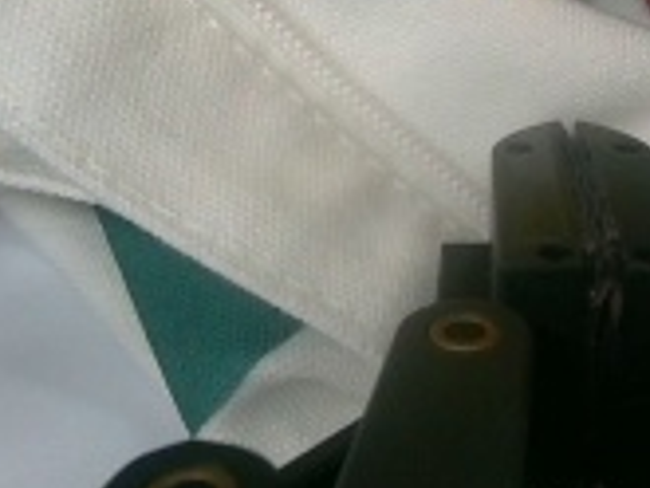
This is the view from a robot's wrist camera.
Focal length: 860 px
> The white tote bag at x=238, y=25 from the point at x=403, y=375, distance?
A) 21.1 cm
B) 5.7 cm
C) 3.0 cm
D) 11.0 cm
B)
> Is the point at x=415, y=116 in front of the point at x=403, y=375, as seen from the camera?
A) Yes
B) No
B)
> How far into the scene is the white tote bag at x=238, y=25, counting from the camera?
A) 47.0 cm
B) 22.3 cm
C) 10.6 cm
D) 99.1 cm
C)
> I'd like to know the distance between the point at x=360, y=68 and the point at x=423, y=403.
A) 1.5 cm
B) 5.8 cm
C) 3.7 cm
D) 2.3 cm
B)
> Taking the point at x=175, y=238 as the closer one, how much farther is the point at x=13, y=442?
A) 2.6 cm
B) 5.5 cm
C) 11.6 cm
A)
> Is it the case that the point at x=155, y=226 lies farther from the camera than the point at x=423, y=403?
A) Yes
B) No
A)
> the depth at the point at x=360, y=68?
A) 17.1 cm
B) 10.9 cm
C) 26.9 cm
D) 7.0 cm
B)
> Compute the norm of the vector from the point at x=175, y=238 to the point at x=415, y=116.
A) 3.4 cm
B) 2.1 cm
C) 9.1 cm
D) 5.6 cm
A)
